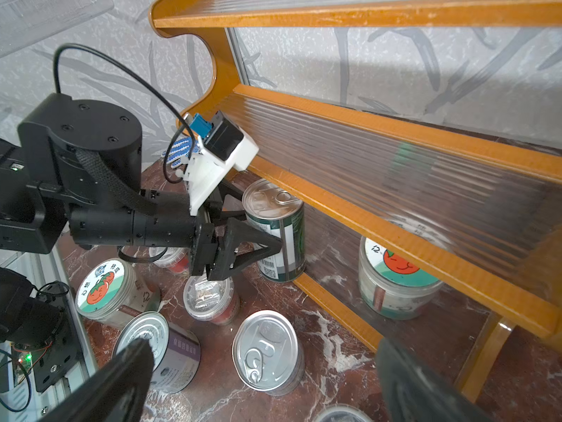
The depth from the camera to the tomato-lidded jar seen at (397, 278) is 23.7 cm.
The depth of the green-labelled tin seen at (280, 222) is 27.1 cm.
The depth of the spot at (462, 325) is 29.3 cm.
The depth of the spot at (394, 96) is 56.3 cm.
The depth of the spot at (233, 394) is 29.4 cm.
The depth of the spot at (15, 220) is 17.2 cm.
